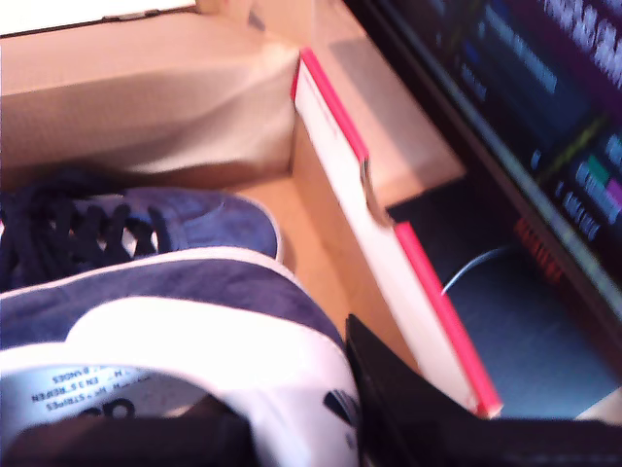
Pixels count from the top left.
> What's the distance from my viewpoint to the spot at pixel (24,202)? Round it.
approx. 23cm
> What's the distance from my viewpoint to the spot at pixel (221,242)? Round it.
approx. 26cm
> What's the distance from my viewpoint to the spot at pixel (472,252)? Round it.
approx. 34cm
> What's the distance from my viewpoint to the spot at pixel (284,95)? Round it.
approx. 26cm
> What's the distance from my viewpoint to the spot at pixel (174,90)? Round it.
approx. 23cm
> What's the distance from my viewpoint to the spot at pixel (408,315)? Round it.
approx. 21cm
